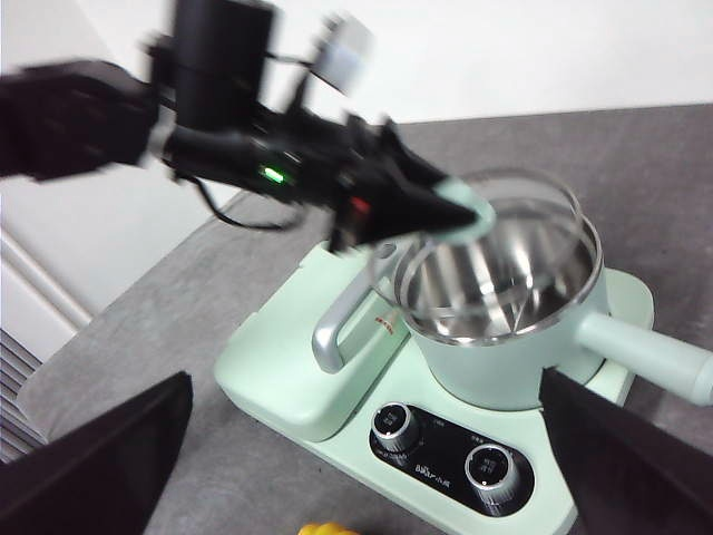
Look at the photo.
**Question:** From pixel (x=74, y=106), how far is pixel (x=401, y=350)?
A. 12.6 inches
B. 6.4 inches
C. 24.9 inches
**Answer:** A

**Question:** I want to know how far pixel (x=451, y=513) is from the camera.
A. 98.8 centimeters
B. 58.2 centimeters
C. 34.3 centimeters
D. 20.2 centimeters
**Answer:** C

